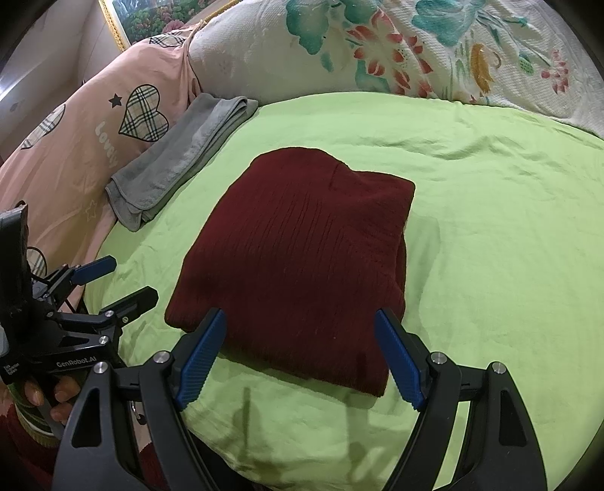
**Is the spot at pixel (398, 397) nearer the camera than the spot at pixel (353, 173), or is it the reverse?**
the spot at pixel (398, 397)

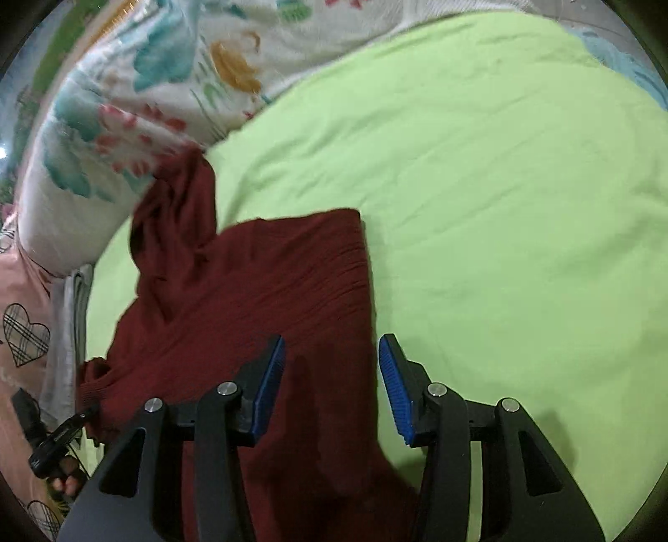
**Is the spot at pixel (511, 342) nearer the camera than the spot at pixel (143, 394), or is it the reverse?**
the spot at pixel (511, 342)

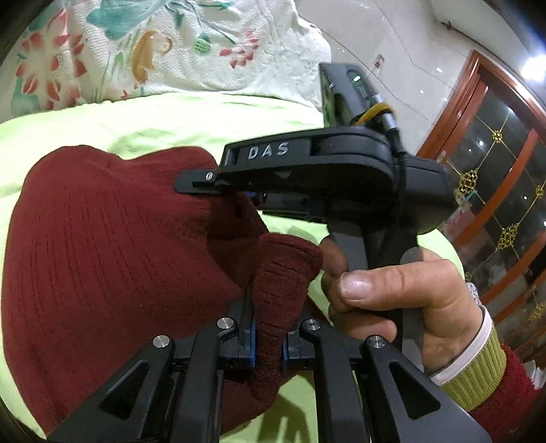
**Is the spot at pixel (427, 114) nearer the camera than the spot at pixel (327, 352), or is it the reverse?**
the spot at pixel (327, 352)

